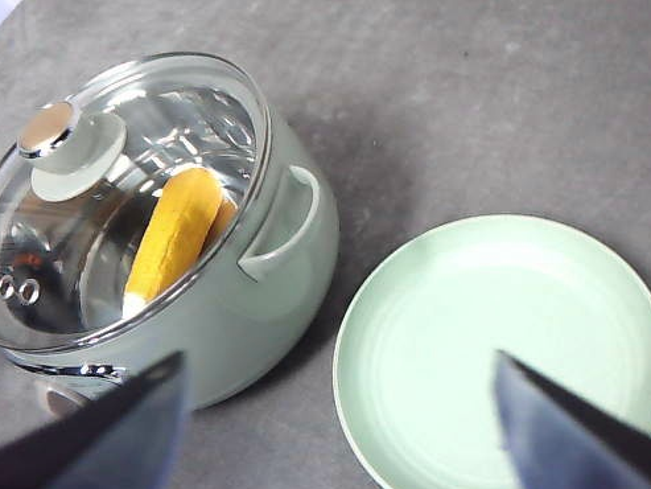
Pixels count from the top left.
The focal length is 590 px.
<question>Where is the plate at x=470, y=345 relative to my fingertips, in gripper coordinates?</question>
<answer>right by 8.6 centimeters / down by 12.9 centimeters / forward by 22.9 centimeters</answer>
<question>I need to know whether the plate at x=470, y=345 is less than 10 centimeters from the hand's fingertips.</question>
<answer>nope</answer>
